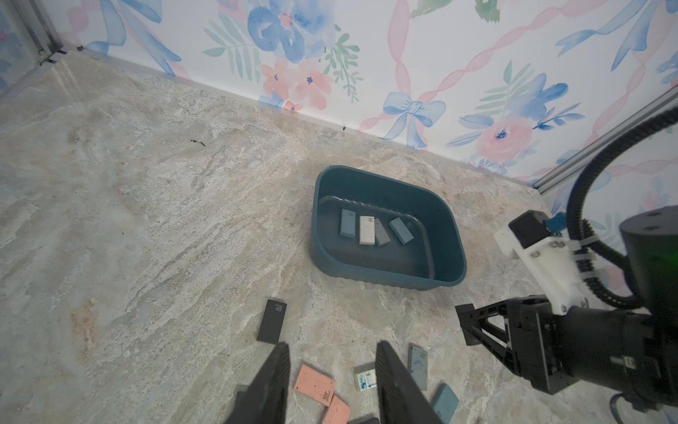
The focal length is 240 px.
> Would the black eraser at [274, 312] need a longer hook than the grey eraser at [396, 224] to pull it in to the camera?
no
> If grasping right here misses the white eraser at [366, 219], should the retry be further to the left or right in the camera view?
right
> Mirror the photo across its vertical centre line. From the black eraser at [274, 312], which way is the grey eraser at [396, 224] now, right or left?
left
> Which direction in the picture, right or left, would the blue eraser at [446, 401] travel if it were pushed directly away from the gripper?
right
> If the blue eraser at [446, 401] tows the black eraser at [274, 312] behind it, which way is the pair heading in the image, left or right?
right
